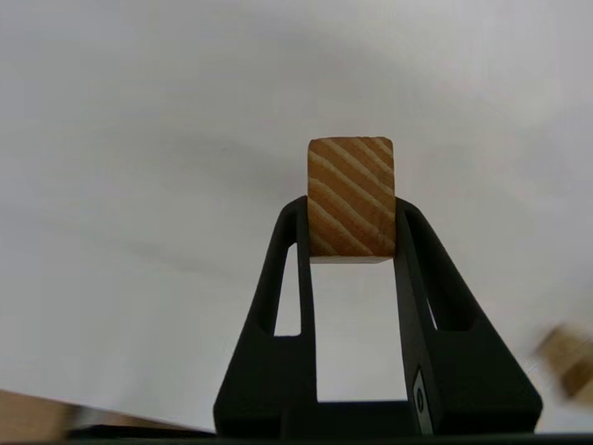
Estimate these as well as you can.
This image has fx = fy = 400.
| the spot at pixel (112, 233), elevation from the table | 0 mm |
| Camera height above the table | 203 mm |
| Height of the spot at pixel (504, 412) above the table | 165 mm |
